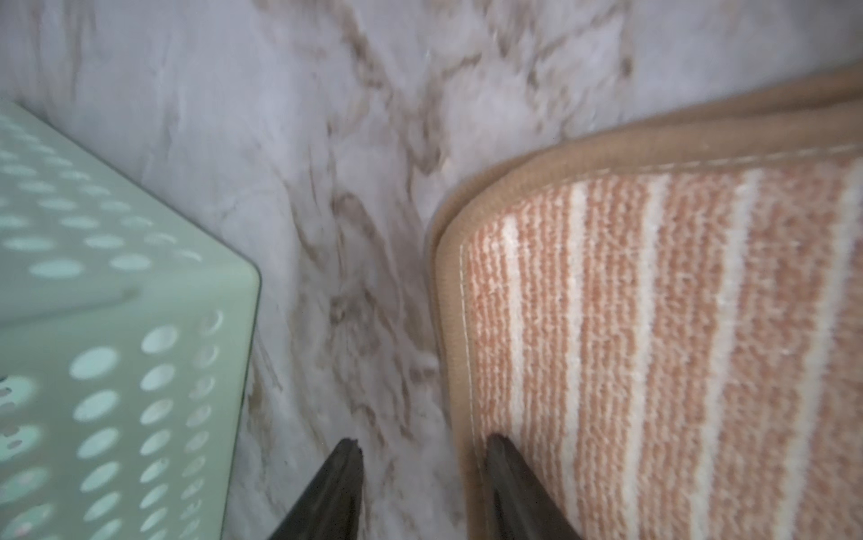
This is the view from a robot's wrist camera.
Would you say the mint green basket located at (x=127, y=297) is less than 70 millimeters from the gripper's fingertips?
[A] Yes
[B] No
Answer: [B] No
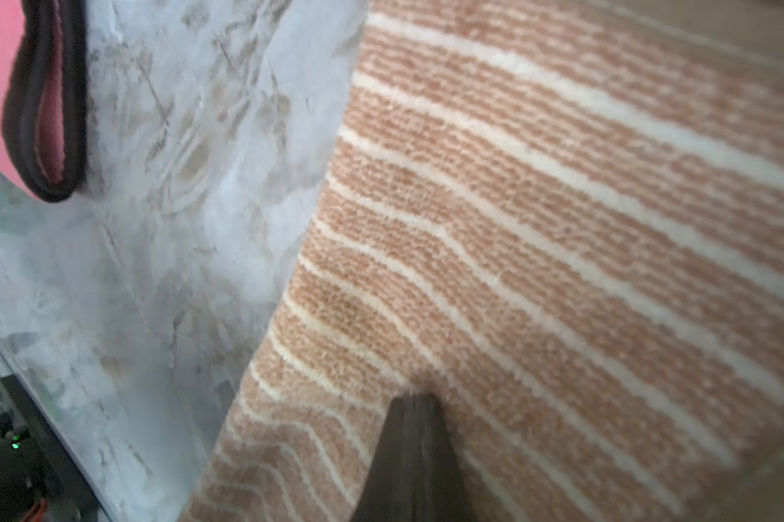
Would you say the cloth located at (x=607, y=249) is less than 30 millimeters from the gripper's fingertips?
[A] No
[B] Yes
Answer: [A] No
